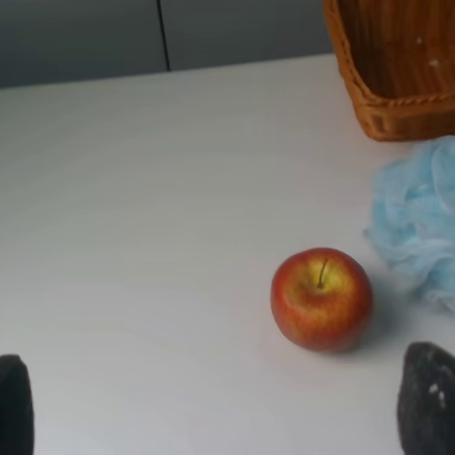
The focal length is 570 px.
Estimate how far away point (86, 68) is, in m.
0.783
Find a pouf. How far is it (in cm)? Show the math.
Position in the image: (436, 221)
Opposite edges: (427, 141), (427, 301)
Span in the image = 301 - 141 = 160 px
Actual span ≈ 12.9 cm
Depth = focal length · actual span / span in the image = 570 · 12.9 / 160 = 46.0 cm
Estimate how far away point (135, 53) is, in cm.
76.6
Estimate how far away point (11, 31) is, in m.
0.741
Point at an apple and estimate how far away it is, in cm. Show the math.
Position in the image: (321, 300)
Opposite edges: (321, 247), (321, 351)
Span in the image = 351 - 247 = 104 px
Actual span ≈ 8.0 cm
Depth = focal length · actual span / span in the image = 570 · 8.0 / 104 = 43.8 cm
